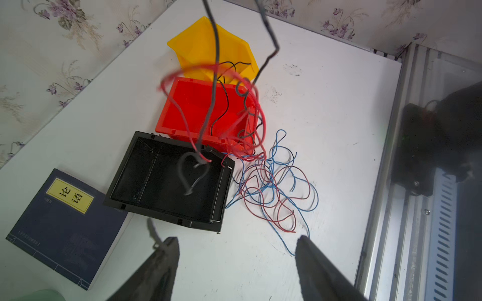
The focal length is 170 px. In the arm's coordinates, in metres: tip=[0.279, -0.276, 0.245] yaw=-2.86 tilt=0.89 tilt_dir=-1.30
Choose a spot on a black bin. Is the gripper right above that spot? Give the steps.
Black bin: at (167, 187)
Spot straight below the gripper: (238, 233)
Offset right in the picture ≈ -0.139 m
Offset up in the picture ≈ 0.080 m
Picture right, in the arm's axes = (cos(yaw), sin(yaw)) = (cos(-2.86), sin(-2.86)) = (-0.961, -0.278)
Picture up, in the arm's axes = (-sin(yaw), cos(yaw)) = (0.278, -0.961)
Move = offset right × picture right + offset up × picture up = -0.139 × (-0.961, -0.278) + 0.080 × (0.278, -0.961) = (0.156, -0.038) m
Goal = tip + move = (0.279, -0.276) + (0.156, -0.038) = (0.435, -0.314) m
Distance to move = √(0.156² + (-0.038)²) = 0.161 m
Lined up (within 0.02 m)? 0.161 ≥ 0.02, so no
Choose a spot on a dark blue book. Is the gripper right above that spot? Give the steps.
Dark blue book: at (64, 229)
Spot straight below the gripper: (238, 233)
Offset right in the picture ≈ -0.308 m
Offset up in the picture ≈ 0.009 m
Picture right, in the arm's axes = (cos(yaw), sin(yaw)) = (cos(-2.86), sin(-2.86)) = (-0.961, -0.278)
Picture up, in the arm's axes = (-sin(yaw), cos(yaw)) = (0.278, -0.961)
Move = offset right × picture right + offset up × picture up = -0.308 × (-0.961, -0.278) + 0.009 × (0.278, -0.961) = (0.298, 0.077) m
Goal = tip + move = (0.279, -0.276) + (0.298, 0.077) = (0.577, -0.199) m
Distance to move = √(0.298² + 0.077²) = 0.308 m
Lined up (within 0.02 m)? 0.308 ≥ 0.02, so no
